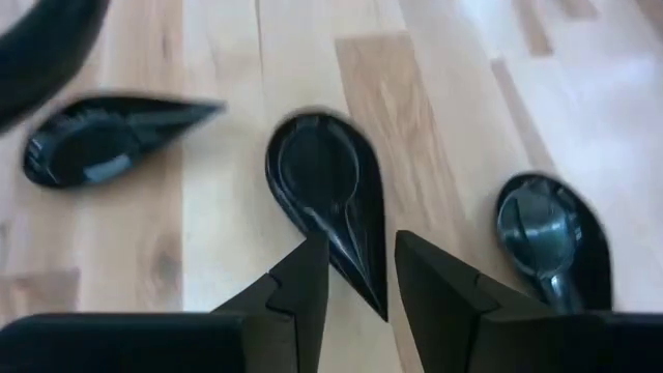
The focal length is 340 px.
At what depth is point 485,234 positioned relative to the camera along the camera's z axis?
0.529 feet

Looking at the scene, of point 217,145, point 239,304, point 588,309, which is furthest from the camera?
point 217,145

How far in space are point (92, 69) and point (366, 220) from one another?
17.3 centimetres

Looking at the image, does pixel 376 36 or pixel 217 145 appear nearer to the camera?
pixel 217 145

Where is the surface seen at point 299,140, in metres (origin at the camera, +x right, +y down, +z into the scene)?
(-0.015, -0.022, 0.150)

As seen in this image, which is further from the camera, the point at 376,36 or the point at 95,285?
the point at 376,36

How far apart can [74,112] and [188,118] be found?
0.06 meters

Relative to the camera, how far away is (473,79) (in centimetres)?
19.5

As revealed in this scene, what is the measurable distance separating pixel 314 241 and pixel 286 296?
32 mm

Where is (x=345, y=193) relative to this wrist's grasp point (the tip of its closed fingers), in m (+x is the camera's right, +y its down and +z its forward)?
(-0.005, -0.018, 0.033)

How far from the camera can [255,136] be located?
17.4 cm

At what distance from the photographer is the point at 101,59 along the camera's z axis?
18.7 cm

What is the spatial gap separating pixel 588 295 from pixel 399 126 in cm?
11.4

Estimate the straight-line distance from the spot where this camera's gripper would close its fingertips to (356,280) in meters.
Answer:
0.03

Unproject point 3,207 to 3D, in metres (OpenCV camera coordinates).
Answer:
(-0.153, 0.008, 0.154)

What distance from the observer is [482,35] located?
20.7 cm

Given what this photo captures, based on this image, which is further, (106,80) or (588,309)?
(106,80)

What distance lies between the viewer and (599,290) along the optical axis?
0.14 m

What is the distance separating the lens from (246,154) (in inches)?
6.71

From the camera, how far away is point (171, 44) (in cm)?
19.3

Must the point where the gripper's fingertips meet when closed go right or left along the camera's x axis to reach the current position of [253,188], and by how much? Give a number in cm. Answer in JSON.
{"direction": "left", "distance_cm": 4.9}

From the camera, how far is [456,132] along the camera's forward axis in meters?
0.18

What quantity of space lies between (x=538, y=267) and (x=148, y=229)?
176 mm

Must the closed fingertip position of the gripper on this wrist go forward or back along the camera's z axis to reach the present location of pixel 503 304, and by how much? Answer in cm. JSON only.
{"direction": "back", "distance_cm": 4.9}

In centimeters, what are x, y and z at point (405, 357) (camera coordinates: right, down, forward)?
(3.0, 7.1, 14.0)

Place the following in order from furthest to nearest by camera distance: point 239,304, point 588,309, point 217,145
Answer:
point 217,145, point 588,309, point 239,304
